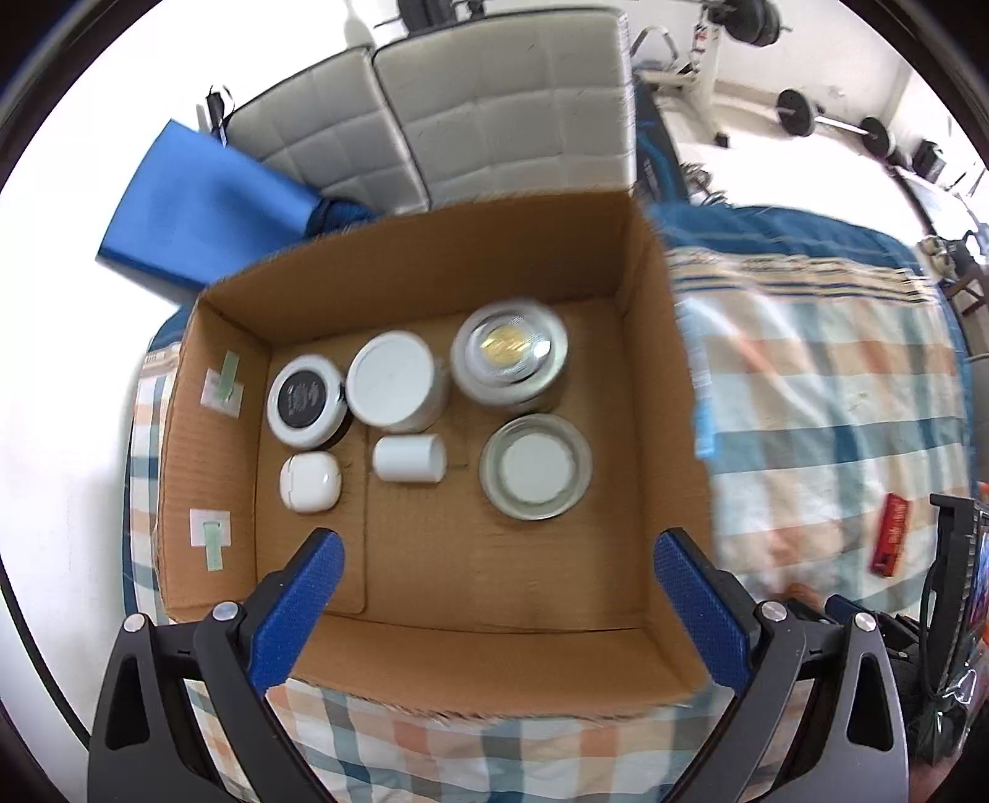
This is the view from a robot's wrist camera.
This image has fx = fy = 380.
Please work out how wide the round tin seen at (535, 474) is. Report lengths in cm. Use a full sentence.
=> To fit around the round tin seen at (535, 474), the fingers should spread 7 centimetres.
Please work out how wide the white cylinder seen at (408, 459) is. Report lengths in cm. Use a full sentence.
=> To fit around the white cylinder seen at (408, 459), the fingers should spread 3 centimetres.
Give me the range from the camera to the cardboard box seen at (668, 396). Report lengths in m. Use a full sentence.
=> The cardboard box seen at (668, 396) is at a depth of 0.18 metres.
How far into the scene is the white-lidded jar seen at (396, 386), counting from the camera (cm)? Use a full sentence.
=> The estimated depth of the white-lidded jar seen at (396, 386) from the camera is 25 centimetres.
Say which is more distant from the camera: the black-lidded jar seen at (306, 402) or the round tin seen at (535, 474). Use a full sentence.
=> Between the round tin seen at (535, 474) and the black-lidded jar seen at (306, 402), the one that lies farther from the camera is the black-lidded jar.
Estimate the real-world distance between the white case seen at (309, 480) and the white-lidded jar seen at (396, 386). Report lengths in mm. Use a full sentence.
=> A string stretched from the white case seen at (309, 480) to the white-lidded jar seen at (396, 386) would measure 101 millimetres.
